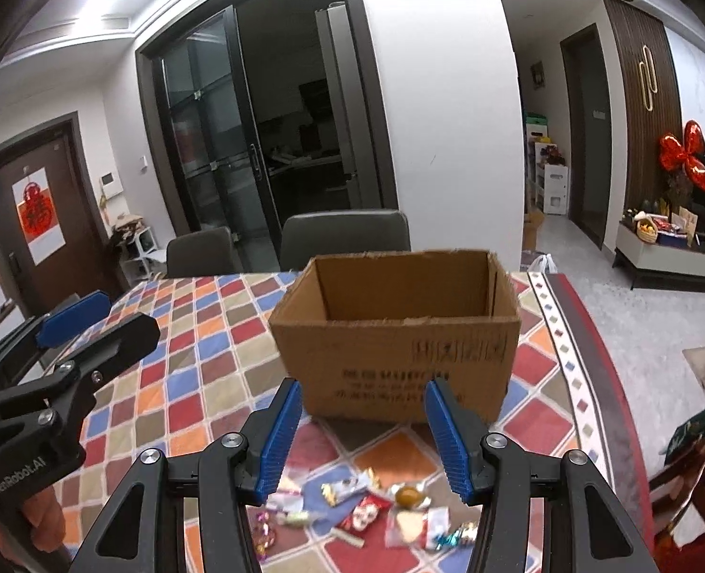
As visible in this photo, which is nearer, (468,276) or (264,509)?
(264,509)

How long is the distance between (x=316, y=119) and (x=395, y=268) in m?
3.475

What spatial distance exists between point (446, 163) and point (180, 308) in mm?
1137

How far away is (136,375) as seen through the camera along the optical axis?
1.527ft

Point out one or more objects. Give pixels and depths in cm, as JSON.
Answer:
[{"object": "plain cardboard box", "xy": [397, 339], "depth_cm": 23.9}, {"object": "checkered tablecloth", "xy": [192, 357], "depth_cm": 49.1}]

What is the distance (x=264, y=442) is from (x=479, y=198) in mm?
1326

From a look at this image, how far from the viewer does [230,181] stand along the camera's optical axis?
5.295 ft

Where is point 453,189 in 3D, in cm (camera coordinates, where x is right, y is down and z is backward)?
(44.3, -43.3, -119.6)

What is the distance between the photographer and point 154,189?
165.0 centimetres

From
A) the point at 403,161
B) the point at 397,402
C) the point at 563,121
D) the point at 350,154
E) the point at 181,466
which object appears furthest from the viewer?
the point at 563,121

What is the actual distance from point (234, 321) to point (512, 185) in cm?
119.8

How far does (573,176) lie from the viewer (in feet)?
7.618

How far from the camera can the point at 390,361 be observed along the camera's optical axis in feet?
0.833

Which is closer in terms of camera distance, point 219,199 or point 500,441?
point 500,441

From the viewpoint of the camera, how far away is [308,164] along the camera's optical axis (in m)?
3.181

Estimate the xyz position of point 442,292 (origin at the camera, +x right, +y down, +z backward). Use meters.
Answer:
(0.115, 0.007, -0.364)

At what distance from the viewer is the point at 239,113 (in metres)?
1.334

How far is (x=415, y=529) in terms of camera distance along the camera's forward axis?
0.190 m
